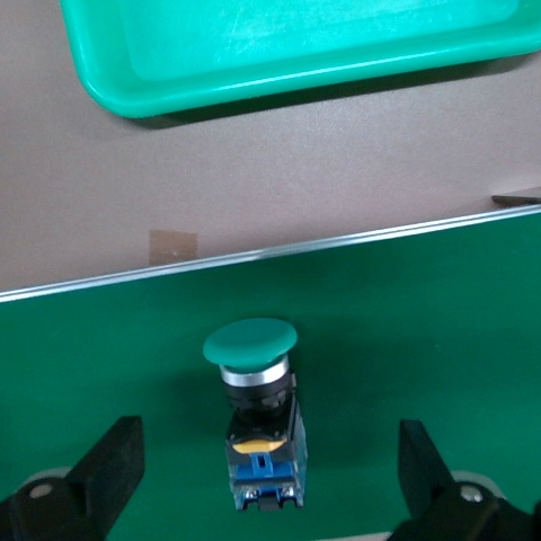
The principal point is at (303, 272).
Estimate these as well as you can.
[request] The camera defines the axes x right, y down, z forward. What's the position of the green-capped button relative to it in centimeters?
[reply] (-2.4, 3.0, 17.7)
